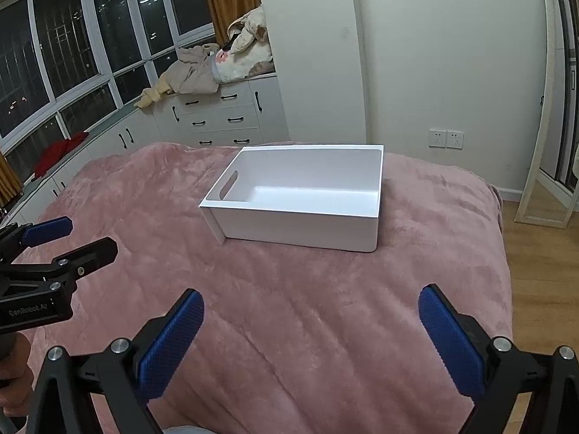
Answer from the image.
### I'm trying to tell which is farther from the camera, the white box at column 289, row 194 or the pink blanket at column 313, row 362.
the white box

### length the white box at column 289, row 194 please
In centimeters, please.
31.9 centimeters

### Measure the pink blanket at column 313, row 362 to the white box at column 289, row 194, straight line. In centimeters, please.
35.0 centimeters

